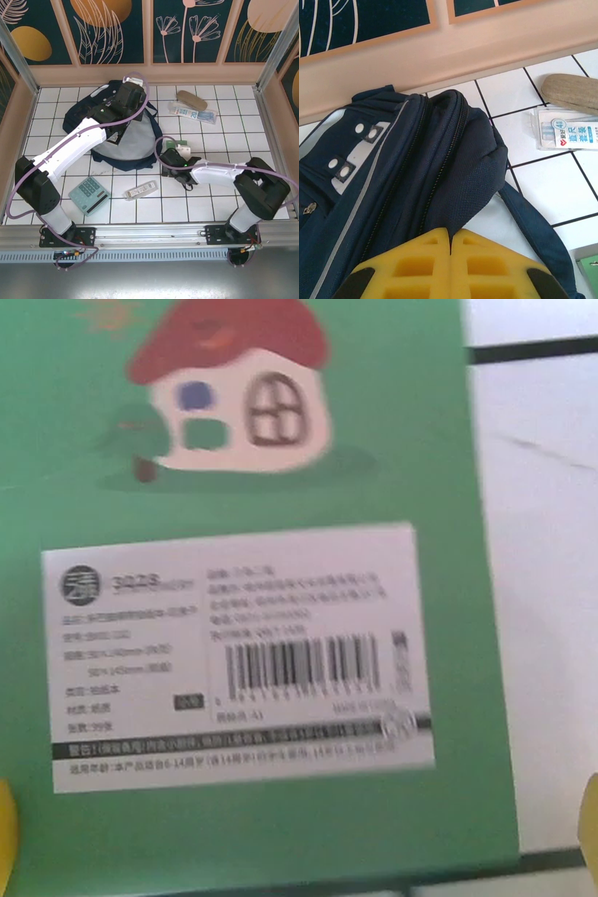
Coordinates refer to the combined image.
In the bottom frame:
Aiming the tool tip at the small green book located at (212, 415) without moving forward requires 0.015 m left and 0.055 m up.
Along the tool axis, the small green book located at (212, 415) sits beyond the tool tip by 0.038 m.
